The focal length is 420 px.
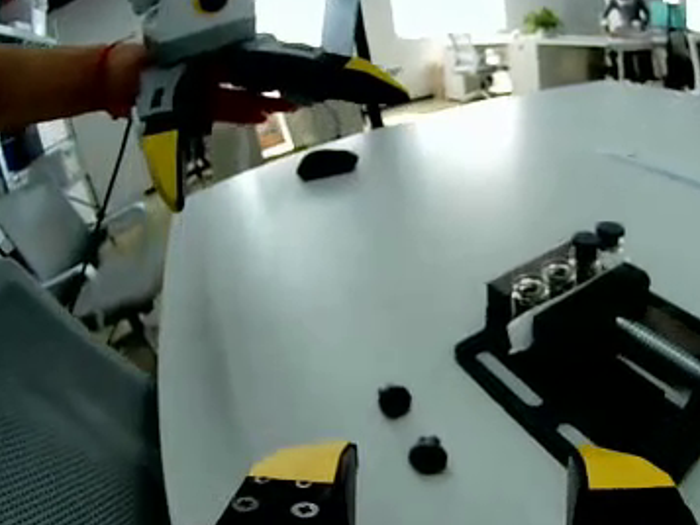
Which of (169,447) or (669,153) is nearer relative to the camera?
(169,447)

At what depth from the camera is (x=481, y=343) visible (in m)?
0.244

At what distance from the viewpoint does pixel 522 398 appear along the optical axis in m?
0.204

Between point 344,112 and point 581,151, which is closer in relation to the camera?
point 581,151

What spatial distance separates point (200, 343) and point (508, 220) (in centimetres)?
30.1

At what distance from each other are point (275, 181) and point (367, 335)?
1.417 feet

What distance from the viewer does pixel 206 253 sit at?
476 millimetres

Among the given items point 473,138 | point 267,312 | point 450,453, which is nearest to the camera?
point 450,453

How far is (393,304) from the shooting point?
1.015ft

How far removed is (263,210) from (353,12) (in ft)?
1.693

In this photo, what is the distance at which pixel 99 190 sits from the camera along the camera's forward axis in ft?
10.957

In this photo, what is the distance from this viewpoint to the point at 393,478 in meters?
0.186

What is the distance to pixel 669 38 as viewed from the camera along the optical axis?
2.652m

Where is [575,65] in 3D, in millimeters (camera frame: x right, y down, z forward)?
(2183, -2032, 3413)

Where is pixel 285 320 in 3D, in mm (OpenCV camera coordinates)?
(-52, 45, 326)

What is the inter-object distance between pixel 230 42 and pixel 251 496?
26.7 centimetres

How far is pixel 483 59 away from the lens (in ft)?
13.207

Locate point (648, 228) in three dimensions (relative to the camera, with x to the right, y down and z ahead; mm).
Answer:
(268, -31, 307)

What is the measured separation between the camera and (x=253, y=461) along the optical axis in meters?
0.215

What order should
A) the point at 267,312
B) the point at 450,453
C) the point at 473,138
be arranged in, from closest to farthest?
the point at 450,453 < the point at 267,312 < the point at 473,138

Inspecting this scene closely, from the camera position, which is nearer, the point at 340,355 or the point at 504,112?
the point at 340,355

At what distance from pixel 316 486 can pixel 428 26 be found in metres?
5.236

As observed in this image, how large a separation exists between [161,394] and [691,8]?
4.865 meters
